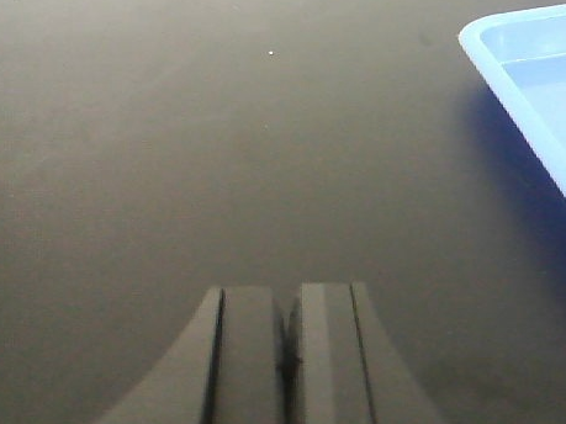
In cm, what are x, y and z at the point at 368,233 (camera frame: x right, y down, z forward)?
(4.4, 1.1, 31.6)

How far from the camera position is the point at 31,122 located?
0.461 m

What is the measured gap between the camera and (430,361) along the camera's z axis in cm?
25.2

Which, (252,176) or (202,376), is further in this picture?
(252,176)

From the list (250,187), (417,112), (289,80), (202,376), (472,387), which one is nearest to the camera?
(202,376)

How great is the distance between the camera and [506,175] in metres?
0.335

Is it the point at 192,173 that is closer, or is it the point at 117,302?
the point at 117,302

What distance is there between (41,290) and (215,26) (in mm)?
336

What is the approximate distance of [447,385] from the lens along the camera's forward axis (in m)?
0.244

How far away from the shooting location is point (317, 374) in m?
0.088

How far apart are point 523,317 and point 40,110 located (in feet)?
1.258

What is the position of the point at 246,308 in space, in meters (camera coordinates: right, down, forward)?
(-0.006, 0.016, 0.104)

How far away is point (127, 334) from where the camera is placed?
28.6 cm

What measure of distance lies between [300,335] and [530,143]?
0.820 feet

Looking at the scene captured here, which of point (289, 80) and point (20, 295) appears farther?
point (289, 80)

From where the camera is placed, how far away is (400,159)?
1.188 ft

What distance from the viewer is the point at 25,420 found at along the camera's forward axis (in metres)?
0.257

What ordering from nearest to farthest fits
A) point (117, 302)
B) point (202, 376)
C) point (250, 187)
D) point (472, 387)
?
point (202, 376), point (472, 387), point (117, 302), point (250, 187)

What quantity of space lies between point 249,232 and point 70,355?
107 mm

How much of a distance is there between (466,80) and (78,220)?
27.4 centimetres

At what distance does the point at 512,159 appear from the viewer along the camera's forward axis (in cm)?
34.6

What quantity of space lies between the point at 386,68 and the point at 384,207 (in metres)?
0.166

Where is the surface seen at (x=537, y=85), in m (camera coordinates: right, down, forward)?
(0.170, -0.085, 0.402)
